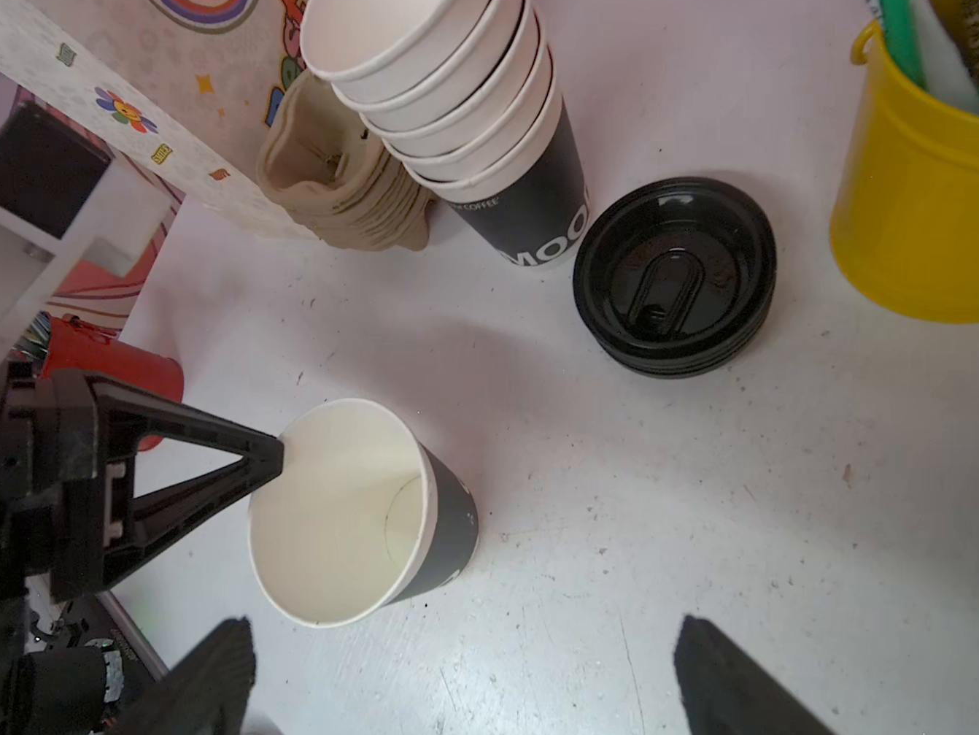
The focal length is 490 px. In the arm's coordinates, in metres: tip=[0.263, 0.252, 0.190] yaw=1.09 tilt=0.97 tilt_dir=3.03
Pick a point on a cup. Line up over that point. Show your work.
Cup: pixel (362, 1)
Spot straight below the gripper: (636, 618)
Error right in the picture ≈ -0.050 m
Error up in the picture ≈ 0.222 m
Picture right, in the arm's axes = (cos(yaw), sin(yaw)) = (cos(1.09), sin(1.09)) = (0.462, 0.887)
Picture up, in the arm's axes = (-sin(yaw), cos(yaw)) = (-0.887, 0.462)
Move = error right × picture right + error up × picture up = -0.050 × (0.462, 0.887) + 0.222 × (-0.887, 0.462) = (-0.220, 0.058) m
New position = tip + move = (0.263, 0.252) + (-0.220, 0.058) = (0.043, 0.310) m
Distance to move = √((-0.220)² + 0.058²) = 0.228 m
Already lined up (within 0.02 m)? 0.228 ≥ 0.02, so no
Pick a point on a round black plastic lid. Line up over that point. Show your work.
Round black plastic lid: pixel (678, 257)
Spot straight below the gripper: (636, 618)
Error right in the picture ≈ 0.049 m
Error up in the picture ≈ 0.162 m
Picture right, in the arm's axes = (cos(yaw), sin(yaw)) = (cos(1.09), sin(1.09)) = (0.462, 0.887)
Picture up, in the arm's axes = (-sin(yaw), cos(yaw)) = (-0.887, 0.462)
Move = error right × picture right + error up × picture up = 0.049 × (0.462, 0.887) + 0.162 × (-0.887, 0.462) = (-0.121, 0.118) m
New position = tip + move = (0.263, 0.252) + (-0.121, 0.118) = (0.142, 0.370) m
Distance to move = √((-0.121)² + 0.118²) = 0.169 m
Already lined up (within 0.02 m)? 0.169 ≥ 0.02, so no
